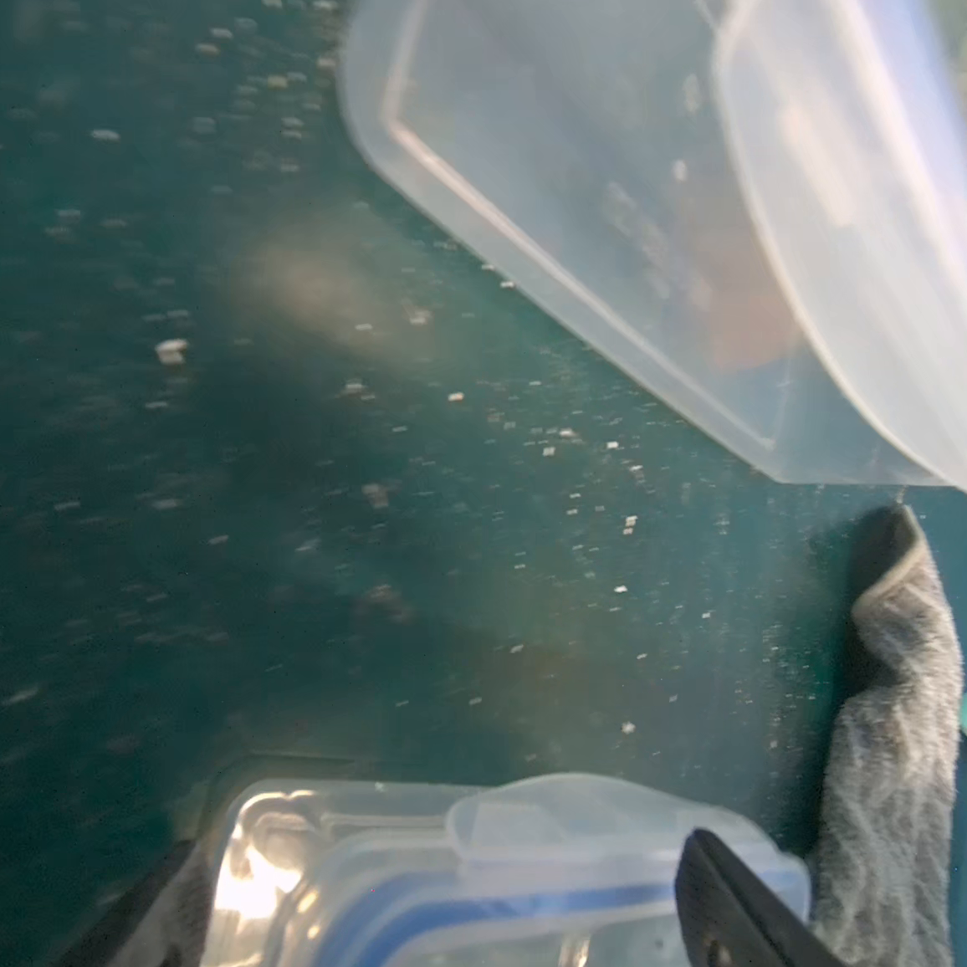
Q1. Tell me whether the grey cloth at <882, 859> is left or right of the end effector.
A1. Right, that's it.

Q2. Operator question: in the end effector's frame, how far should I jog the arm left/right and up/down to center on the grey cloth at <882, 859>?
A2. Shift 20.2 centimeters right and 15.6 centimeters down.

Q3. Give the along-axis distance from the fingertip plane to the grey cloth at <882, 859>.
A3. 10.4 centimeters ahead.

